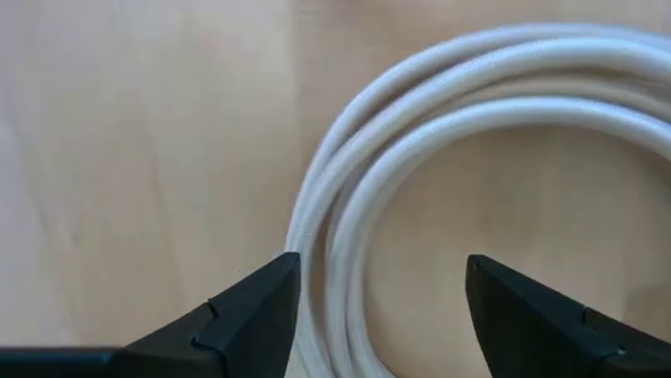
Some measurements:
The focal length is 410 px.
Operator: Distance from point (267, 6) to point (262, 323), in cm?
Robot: 8.3 cm
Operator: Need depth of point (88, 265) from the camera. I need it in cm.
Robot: 14.0 cm
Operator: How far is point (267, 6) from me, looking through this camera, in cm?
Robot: 11.1 cm
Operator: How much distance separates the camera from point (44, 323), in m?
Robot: 0.150 m
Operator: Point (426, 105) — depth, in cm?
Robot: 10.4 cm
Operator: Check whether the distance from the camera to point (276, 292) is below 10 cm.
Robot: Yep
